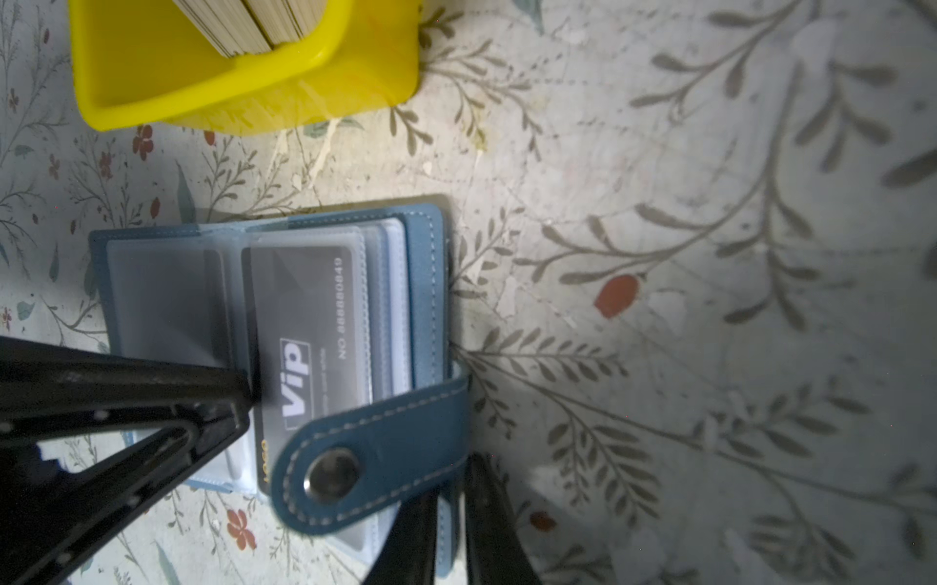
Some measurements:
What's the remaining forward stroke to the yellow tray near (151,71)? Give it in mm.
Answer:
52 mm
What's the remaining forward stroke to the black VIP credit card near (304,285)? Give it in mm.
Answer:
24 mm
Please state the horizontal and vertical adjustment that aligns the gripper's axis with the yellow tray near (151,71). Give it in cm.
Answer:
9.2 cm to the left and 9.8 cm up
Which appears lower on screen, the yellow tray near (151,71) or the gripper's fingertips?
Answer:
the gripper's fingertips
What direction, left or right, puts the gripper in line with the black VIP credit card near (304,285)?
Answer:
left
